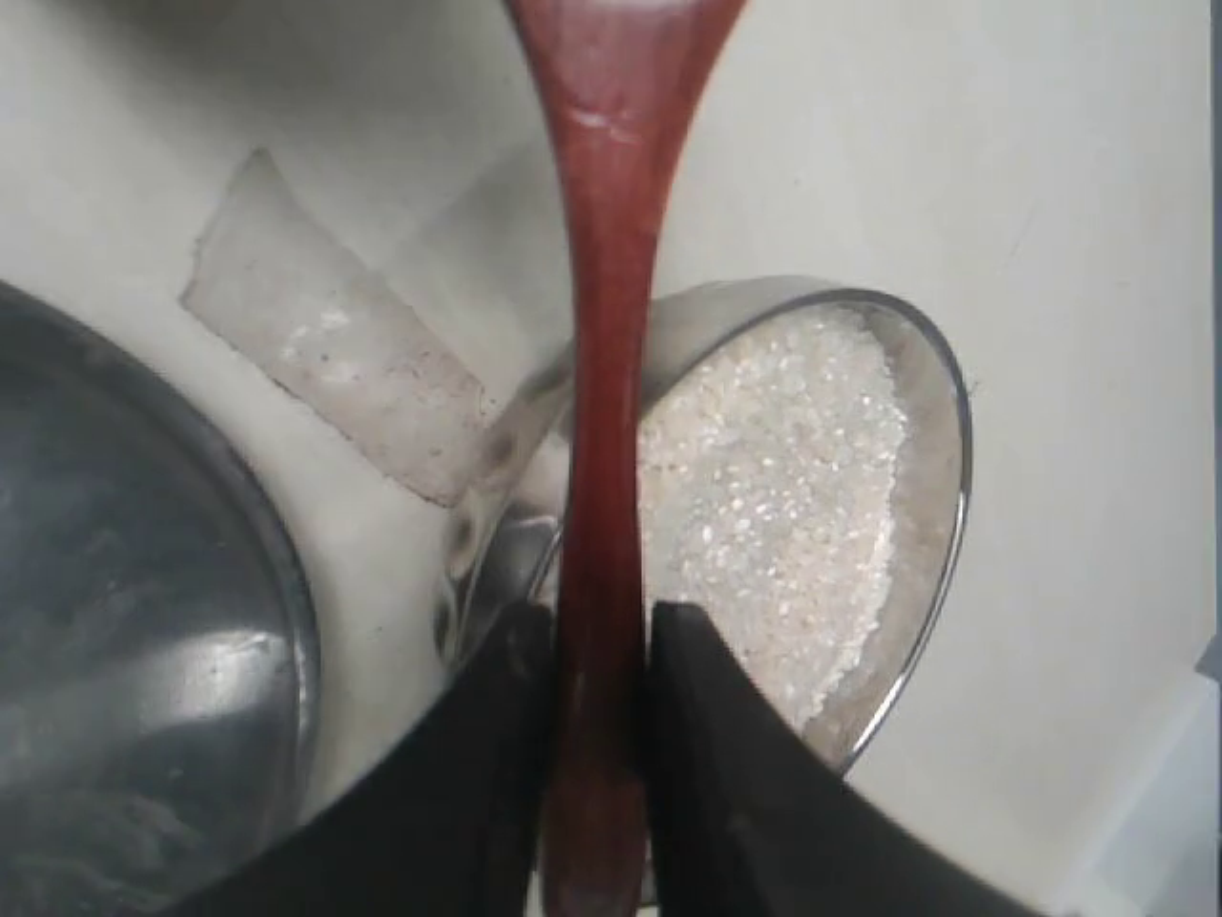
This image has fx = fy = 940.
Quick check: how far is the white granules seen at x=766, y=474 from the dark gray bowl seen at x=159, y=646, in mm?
125 millimeters.
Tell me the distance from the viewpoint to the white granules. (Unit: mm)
199 millimeters.
